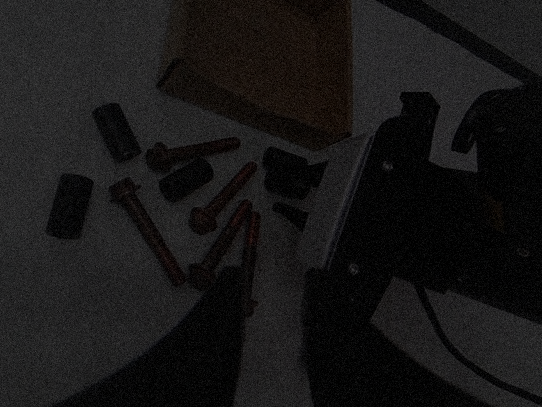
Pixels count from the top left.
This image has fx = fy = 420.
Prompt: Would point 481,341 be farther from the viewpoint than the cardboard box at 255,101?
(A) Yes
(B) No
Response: (A) Yes

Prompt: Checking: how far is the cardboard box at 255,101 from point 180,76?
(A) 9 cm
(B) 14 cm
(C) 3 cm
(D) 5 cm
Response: (D) 5 cm

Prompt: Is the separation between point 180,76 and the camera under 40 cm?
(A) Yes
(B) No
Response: (A) Yes

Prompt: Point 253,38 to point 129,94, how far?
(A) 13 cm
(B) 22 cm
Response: (A) 13 cm

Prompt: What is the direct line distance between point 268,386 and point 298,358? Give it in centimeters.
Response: 3 cm

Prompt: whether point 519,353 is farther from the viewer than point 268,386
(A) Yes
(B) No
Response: (A) Yes

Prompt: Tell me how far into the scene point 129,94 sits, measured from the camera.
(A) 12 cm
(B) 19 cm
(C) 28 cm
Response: (C) 28 cm

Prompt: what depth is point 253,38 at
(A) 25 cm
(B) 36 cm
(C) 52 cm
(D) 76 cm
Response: (B) 36 cm

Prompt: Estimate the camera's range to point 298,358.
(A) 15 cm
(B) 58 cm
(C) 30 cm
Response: (C) 30 cm

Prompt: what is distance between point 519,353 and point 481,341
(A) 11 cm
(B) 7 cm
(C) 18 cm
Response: (B) 7 cm

